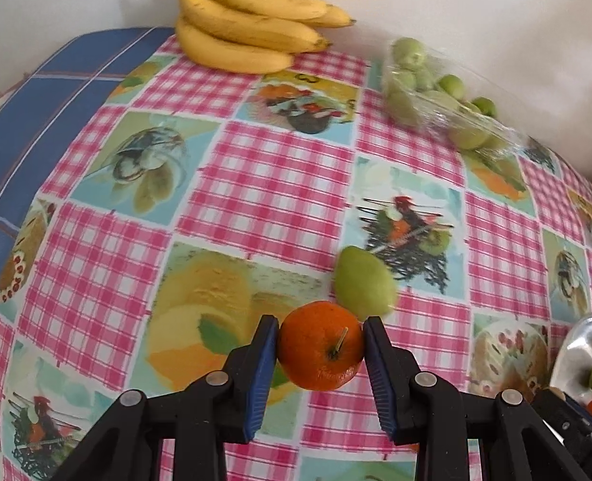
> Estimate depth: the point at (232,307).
approx. 19.2 cm
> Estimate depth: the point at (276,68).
approx. 29.4 cm
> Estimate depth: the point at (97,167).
approx. 22.5 cm
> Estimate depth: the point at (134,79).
approx. 28.4 cm
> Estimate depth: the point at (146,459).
approx. 4.9 cm
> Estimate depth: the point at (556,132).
approx. 33.1 cm
